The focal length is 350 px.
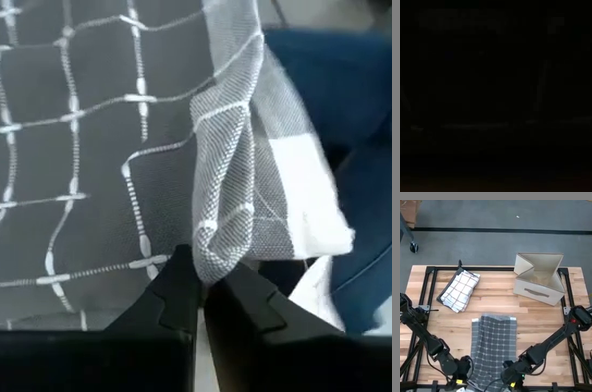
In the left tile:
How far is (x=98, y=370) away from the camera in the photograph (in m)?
0.035

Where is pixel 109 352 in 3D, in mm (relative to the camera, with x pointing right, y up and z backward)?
(-9, -16, -34)

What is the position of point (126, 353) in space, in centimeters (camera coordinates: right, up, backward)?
(-0.7, -1.6, -3.4)

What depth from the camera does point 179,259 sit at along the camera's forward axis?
91 millimetres

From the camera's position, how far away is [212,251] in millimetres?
92

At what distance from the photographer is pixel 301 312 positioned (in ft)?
0.214

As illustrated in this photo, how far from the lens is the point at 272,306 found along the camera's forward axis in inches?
2.65

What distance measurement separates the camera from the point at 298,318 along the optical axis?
0.063 meters

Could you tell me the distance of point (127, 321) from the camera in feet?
0.195

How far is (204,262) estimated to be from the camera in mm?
87

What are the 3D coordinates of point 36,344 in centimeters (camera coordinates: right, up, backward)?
(-1.6, -1.5, -3.3)

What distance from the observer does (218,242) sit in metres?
0.096
